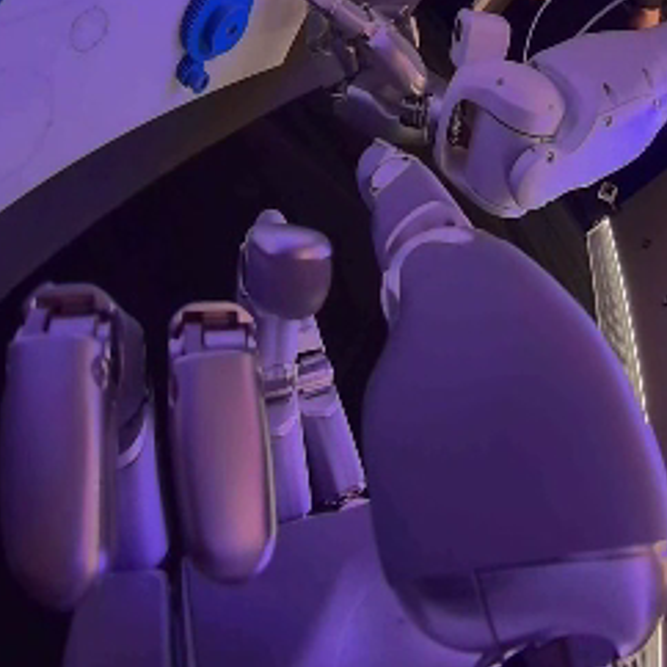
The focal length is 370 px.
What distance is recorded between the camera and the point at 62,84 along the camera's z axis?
0.511 feet

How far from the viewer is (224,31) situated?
8.62 inches

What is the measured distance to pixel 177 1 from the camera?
18.5 centimetres

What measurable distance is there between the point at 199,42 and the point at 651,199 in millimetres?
2887

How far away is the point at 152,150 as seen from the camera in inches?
11.84

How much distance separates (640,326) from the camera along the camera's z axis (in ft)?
4.97

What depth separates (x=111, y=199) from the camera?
0.961ft

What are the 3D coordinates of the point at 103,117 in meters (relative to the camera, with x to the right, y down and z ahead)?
(-0.156, -0.111, 0.206)

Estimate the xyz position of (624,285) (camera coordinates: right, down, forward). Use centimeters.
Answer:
(171.9, -19.8, 177.3)

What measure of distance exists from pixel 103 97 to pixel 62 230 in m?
0.11

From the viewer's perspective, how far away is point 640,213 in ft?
6.32

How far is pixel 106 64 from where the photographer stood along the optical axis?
17.6 cm

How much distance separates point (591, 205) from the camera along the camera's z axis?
2248 millimetres

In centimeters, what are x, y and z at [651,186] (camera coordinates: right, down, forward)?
(228.5, -81.4, 196.2)

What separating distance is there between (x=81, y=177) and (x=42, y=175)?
0.05 metres

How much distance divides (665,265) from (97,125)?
2.40m
